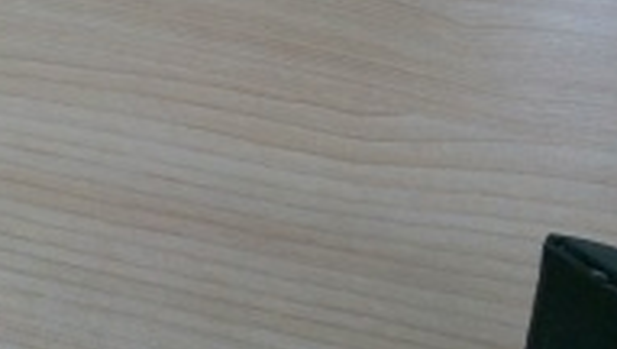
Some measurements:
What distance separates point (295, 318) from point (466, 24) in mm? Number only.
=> 122
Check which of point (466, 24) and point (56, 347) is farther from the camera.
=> point (466, 24)
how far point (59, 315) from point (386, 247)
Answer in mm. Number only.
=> 74
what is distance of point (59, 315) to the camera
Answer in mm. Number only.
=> 138
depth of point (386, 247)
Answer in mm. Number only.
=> 163
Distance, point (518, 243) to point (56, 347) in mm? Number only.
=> 105
